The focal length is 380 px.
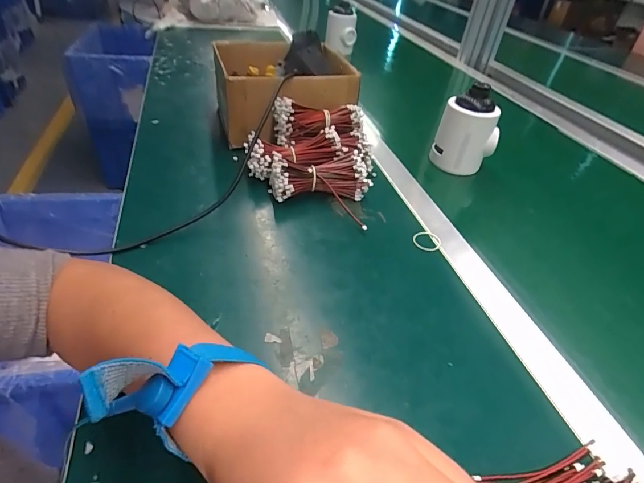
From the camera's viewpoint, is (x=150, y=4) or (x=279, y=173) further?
(x=150, y=4)

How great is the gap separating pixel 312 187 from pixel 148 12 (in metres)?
1.39

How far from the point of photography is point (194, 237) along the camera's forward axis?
426 millimetres

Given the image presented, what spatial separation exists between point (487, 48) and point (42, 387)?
128.3 centimetres

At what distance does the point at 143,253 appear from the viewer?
0.40 meters

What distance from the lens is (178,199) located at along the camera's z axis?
0.47 meters

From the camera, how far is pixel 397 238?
0.45 metres

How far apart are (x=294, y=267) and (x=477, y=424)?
0.21 metres

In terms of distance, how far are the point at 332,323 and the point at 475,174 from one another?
386 mm

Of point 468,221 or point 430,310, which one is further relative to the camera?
point 468,221

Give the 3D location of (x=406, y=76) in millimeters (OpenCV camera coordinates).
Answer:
(266, -522, 1213)

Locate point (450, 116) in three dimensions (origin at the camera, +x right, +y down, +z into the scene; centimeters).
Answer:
(19.1, -18.6, 57.3)

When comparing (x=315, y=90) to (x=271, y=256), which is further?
(x=315, y=90)

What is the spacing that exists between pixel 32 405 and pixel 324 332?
417 mm

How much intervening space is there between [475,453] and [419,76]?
1141 mm

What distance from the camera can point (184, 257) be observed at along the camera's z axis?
400 millimetres

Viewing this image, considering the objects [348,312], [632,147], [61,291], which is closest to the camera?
[61,291]

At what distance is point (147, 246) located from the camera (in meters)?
0.40

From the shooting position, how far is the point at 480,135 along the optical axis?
56.0 centimetres

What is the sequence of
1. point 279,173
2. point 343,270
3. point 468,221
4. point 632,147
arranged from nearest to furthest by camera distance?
1. point 343,270
2. point 279,173
3. point 468,221
4. point 632,147

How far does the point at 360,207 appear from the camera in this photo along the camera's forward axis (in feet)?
1.63

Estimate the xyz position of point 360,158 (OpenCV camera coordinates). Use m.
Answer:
(0.049, -0.107, 0.494)

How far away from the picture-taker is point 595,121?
2.803ft
